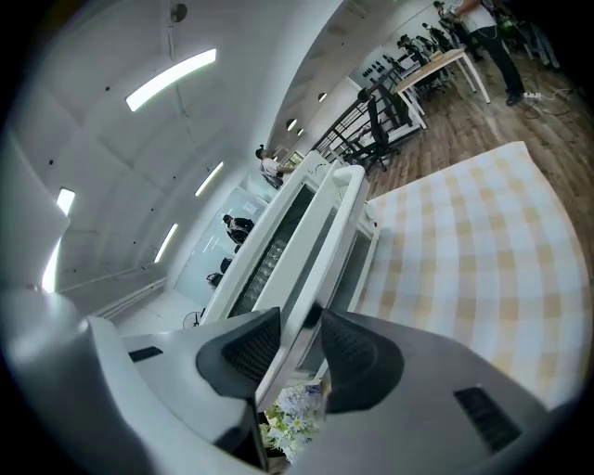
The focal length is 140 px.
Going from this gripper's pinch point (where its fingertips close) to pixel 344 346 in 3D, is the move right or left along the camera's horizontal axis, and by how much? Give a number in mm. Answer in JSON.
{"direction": "right", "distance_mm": 34}

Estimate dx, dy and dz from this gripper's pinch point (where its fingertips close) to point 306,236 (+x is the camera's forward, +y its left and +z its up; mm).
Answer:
(38, -12, 55)

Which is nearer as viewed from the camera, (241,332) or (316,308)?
(241,332)

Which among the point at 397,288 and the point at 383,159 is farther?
the point at 383,159

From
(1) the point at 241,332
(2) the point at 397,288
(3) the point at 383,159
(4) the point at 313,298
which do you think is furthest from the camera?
(3) the point at 383,159

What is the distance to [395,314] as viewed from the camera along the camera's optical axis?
212mm

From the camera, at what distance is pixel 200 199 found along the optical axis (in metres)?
4.129

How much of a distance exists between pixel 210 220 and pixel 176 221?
1.180 m

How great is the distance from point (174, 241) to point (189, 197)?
159.1cm

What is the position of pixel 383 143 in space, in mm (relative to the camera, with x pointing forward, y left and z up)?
(1662, -1200, 1382)

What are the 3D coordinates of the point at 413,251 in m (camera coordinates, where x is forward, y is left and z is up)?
(0.249, -0.234, -0.030)

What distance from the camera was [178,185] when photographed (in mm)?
3402

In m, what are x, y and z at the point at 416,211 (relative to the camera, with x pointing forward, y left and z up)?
(0.289, -0.282, 0.066)

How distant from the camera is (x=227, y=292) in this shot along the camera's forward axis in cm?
17.0

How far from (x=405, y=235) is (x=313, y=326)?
0.306 metres

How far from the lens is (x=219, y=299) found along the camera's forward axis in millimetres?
163

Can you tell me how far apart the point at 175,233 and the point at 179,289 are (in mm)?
1936

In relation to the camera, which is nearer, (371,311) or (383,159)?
(371,311)

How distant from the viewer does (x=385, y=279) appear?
27.3 cm

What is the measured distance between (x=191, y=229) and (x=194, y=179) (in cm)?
166.9

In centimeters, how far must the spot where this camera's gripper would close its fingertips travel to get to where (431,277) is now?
25.3

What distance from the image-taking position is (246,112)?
2.883 m

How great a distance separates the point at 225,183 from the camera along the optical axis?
4.473 m

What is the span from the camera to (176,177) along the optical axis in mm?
3131

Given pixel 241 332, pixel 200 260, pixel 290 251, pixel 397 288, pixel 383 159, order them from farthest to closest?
pixel 200 260, pixel 383 159, pixel 397 288, pixel 290 251, pixel 241 332

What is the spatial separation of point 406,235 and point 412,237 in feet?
0.053

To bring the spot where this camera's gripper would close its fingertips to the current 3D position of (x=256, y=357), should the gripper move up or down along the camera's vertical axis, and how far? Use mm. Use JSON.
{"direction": "down", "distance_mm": 22}
